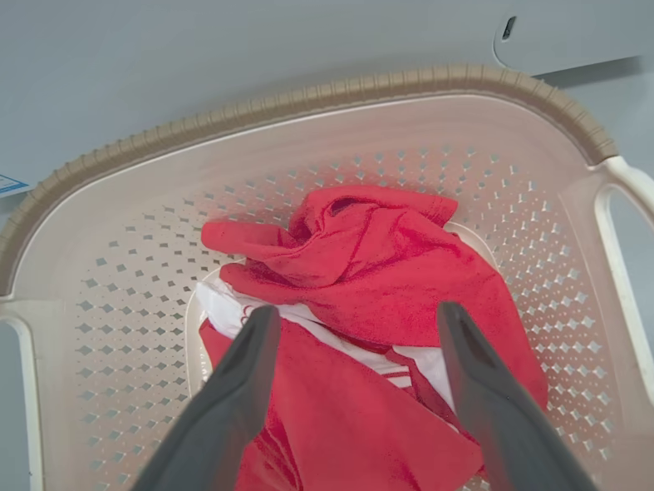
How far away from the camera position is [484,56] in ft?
0.82

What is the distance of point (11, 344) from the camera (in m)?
0.26

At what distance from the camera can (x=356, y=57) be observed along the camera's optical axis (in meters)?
0.24

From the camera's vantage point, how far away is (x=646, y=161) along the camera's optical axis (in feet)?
0.94

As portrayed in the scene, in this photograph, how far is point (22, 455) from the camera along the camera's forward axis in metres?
0.26

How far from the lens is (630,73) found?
303 mm

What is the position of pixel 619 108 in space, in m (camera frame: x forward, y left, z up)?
(0.297, -0.225, 0.106)

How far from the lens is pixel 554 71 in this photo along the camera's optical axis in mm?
304

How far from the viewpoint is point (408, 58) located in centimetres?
24.4

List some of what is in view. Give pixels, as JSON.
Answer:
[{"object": "clothes", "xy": [371, 267]}, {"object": "basket", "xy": [288, 104]}]
